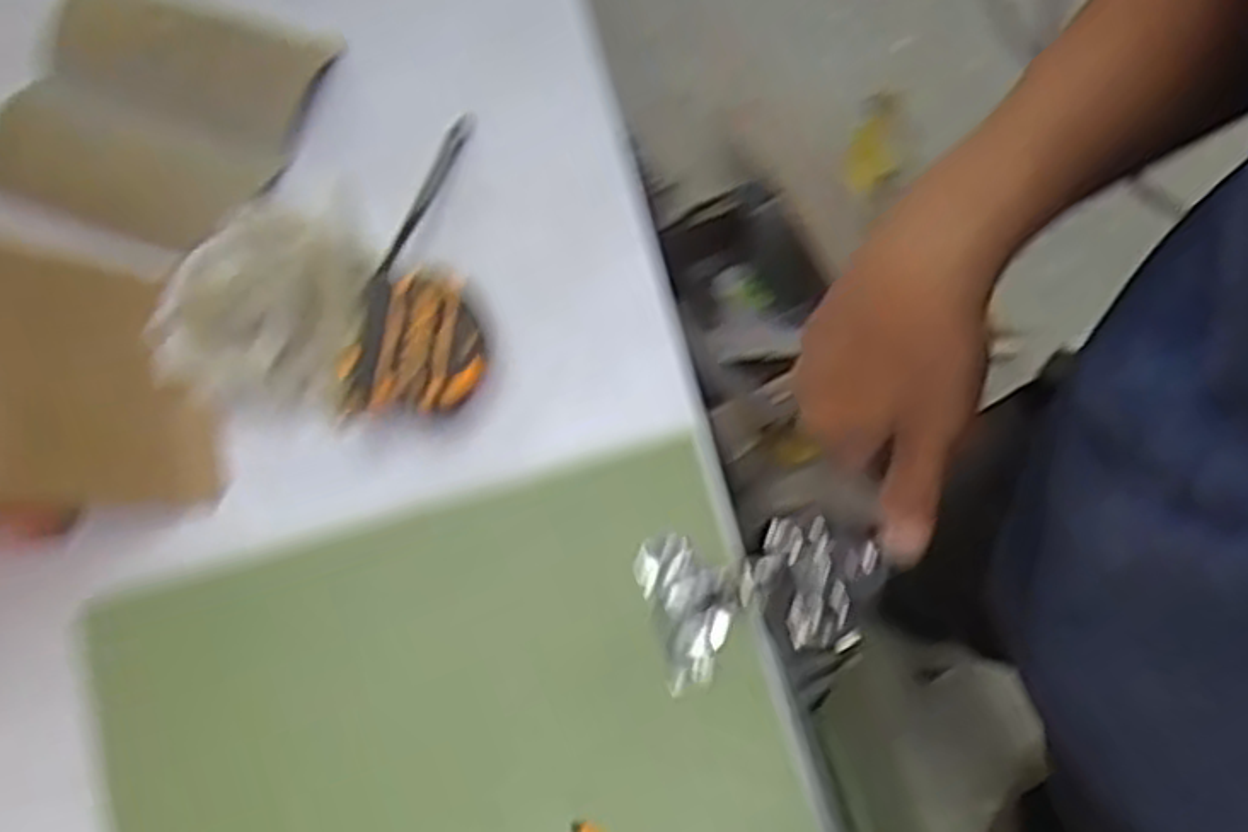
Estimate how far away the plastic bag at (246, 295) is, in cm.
51.7
